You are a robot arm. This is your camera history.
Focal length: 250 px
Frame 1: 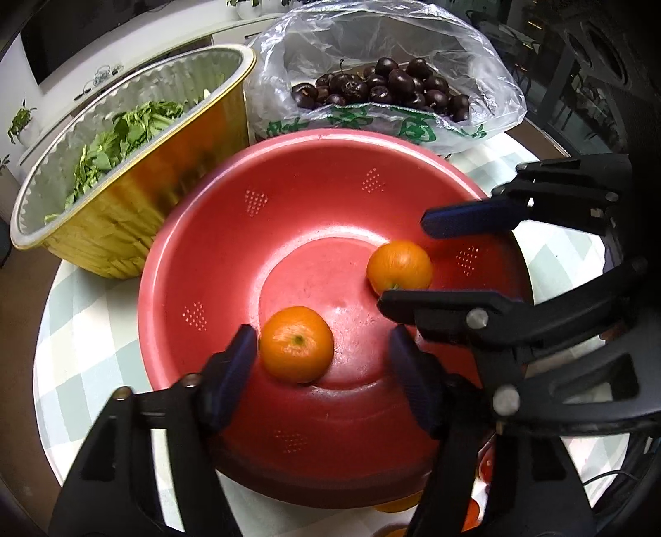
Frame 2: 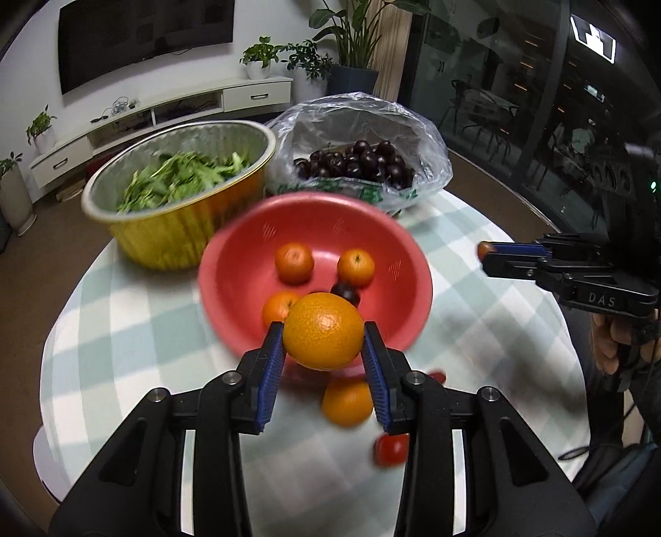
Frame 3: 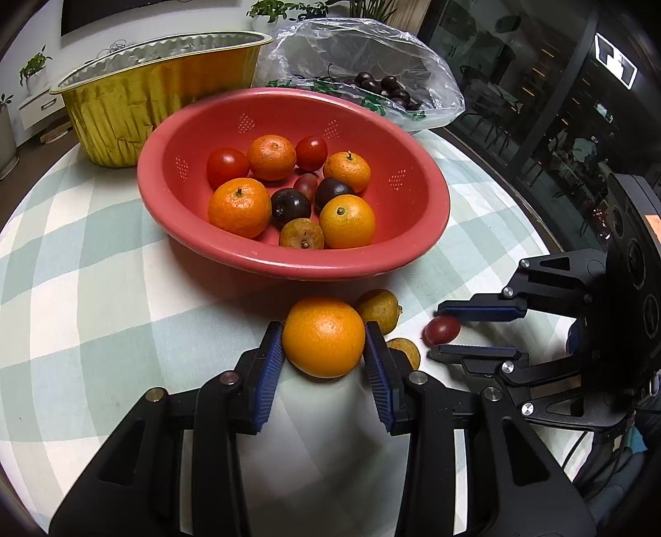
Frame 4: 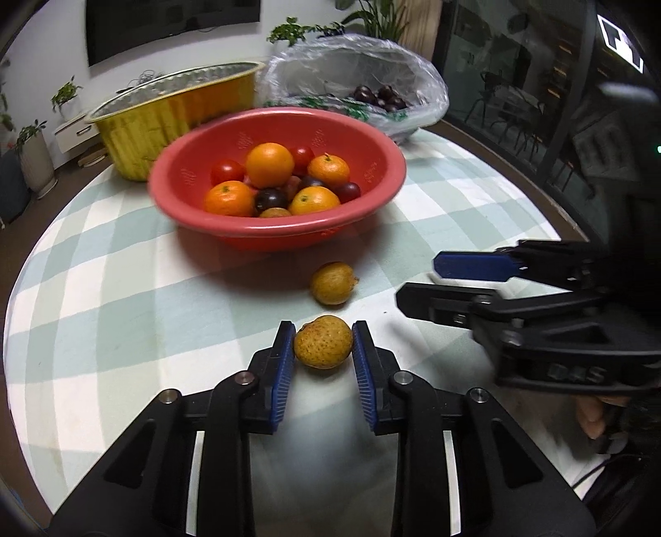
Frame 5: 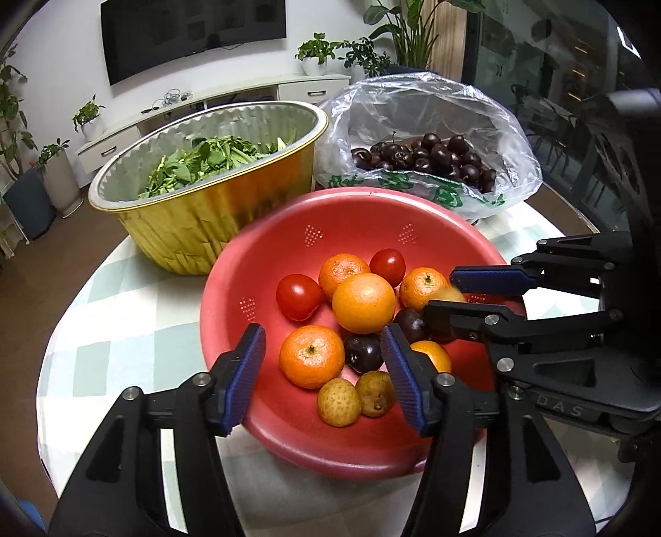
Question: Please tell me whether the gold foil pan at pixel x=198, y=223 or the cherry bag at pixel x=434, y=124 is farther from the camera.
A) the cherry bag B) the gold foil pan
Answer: A

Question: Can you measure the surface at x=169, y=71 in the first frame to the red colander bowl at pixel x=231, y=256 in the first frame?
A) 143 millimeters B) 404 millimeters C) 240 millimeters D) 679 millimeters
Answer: C

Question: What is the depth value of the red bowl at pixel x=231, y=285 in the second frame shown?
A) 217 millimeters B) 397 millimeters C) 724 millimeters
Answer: A

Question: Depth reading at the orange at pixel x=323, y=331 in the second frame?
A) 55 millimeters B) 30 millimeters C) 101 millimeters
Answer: C

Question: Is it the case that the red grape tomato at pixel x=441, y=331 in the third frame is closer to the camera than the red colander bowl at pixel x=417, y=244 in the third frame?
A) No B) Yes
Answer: A

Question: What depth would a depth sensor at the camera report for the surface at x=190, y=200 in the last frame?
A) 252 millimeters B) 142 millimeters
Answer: B

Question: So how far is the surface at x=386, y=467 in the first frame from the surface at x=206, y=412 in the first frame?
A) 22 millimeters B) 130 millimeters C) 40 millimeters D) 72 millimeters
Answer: D

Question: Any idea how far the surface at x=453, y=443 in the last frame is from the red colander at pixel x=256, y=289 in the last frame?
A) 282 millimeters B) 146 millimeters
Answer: B

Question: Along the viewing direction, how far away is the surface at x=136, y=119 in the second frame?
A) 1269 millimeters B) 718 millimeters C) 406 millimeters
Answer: A

